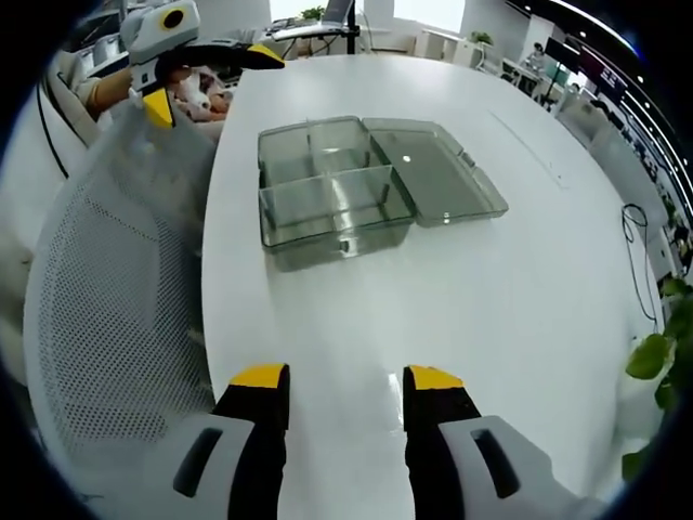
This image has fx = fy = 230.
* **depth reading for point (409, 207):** 17.2 cm
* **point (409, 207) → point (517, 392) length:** 19.5 cm
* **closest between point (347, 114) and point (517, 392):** point (517, 392)
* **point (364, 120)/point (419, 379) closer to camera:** point (419, 379)
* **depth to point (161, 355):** 13.1 cm
